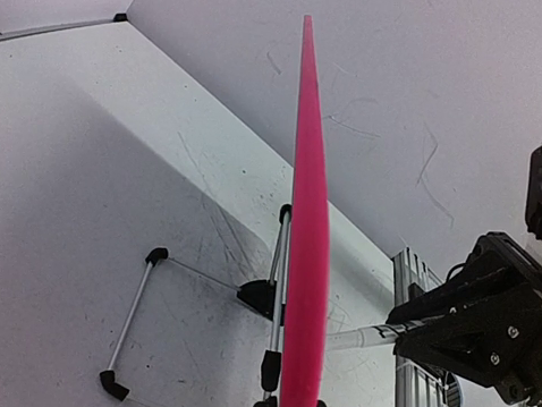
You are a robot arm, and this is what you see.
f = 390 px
Prompt: What's the depth of the pink strip near (305, 247) in this frame? Answer in meters. Return JSON.
Response: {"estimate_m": 0.065}

Prompt: What's the depth of the surface at (154, 371) in this frame? Answer in meters. Return JSON.
Response: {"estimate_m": 0.282}

Prompt: What's the depth of the surface at (188, 91) in this frame? Answer in meters. Return JSON.
Response: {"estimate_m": 0.631}

Prompt: What's the depth of the surface at (245, 386) in this frame? Answer in meters. Return JSON.
Response: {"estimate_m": 0.330}

Prompt: What's the depth of the surface at (338, 159) in this frame? Answer in meters. Return JSON.
Response: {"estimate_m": 0.709}

